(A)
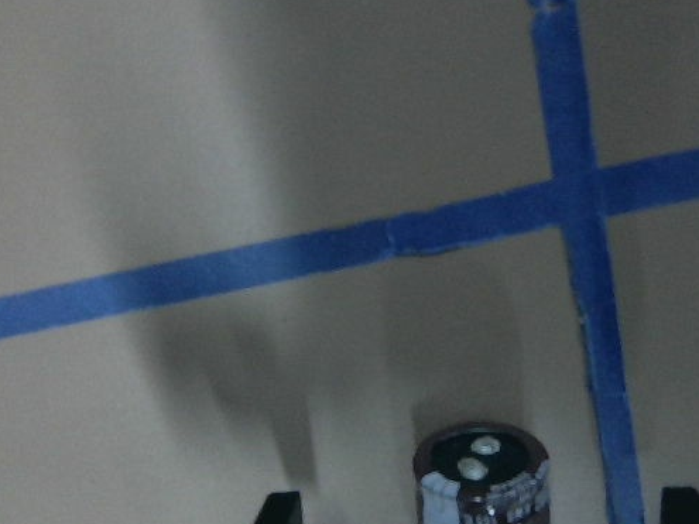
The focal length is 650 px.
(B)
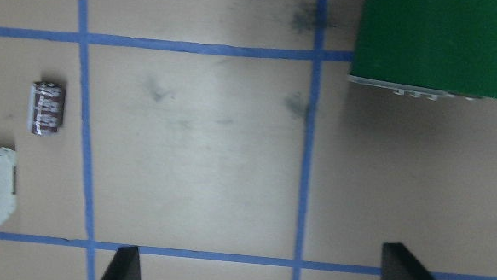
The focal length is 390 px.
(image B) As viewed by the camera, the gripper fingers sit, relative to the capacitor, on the right.
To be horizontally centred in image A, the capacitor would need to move left.
